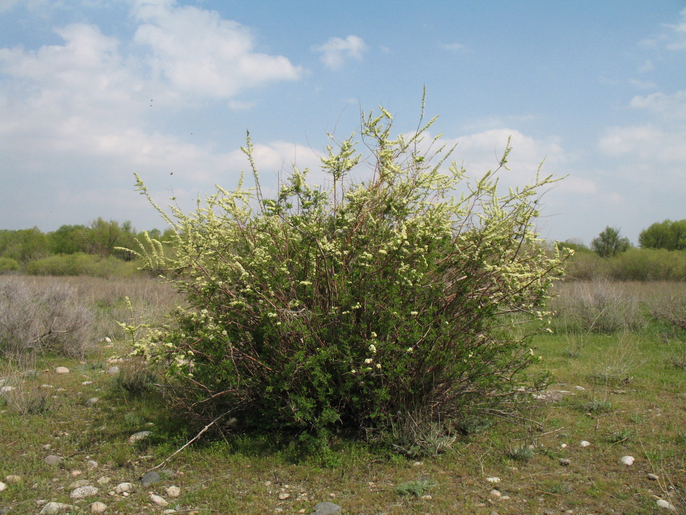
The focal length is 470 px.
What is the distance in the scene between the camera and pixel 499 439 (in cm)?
412

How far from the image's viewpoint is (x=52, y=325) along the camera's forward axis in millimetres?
7906

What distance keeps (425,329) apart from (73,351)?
6.46 m

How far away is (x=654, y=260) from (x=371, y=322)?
83.7 feet

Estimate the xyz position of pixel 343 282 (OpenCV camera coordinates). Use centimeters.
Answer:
(1, 21, 391)

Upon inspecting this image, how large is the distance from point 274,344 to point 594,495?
8.39 feet

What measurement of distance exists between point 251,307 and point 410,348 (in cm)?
138

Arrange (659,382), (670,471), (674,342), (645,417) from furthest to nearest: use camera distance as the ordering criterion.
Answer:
1. (674,342)
2. (659,382)
3. (645,417)
4. (670,471)

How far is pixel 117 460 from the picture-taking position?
390cm

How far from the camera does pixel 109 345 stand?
28.9 feet

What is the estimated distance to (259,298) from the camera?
13.1 feet

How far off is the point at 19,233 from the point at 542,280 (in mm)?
41935

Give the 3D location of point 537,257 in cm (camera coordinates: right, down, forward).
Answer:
(174, 0, 423)

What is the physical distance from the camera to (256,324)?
13.6 feet

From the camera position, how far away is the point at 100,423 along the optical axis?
475cm

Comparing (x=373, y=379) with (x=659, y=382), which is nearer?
(x=373, y=379)

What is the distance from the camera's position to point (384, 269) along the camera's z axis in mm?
3871

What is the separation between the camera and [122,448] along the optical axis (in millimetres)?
4105

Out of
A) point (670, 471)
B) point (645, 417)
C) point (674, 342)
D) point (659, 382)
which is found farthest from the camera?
point (674, 342)

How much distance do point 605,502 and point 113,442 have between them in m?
3.98

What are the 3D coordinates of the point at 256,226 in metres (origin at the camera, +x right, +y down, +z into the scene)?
(-0.76, -0.27, 4.16)

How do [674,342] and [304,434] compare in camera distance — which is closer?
[304,434]

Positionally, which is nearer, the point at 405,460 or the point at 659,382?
the point at 405,460
